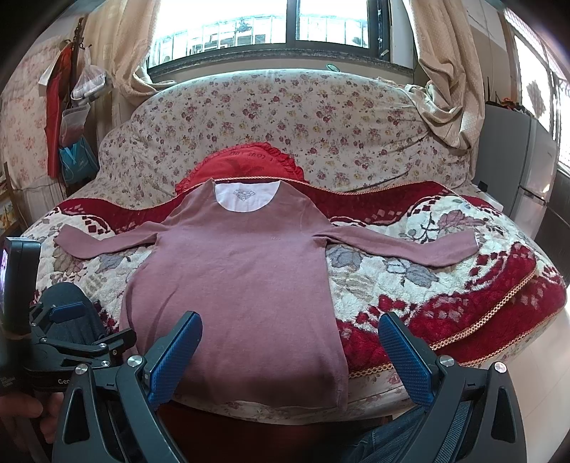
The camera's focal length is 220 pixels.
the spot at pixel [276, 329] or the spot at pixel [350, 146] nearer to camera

the spot at pixel [276, 329]

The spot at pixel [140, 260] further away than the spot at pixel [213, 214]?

nope

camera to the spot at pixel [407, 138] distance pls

~25.5 inches

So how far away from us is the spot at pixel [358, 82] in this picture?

~23.8 inches

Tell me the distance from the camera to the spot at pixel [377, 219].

~24.0 inches

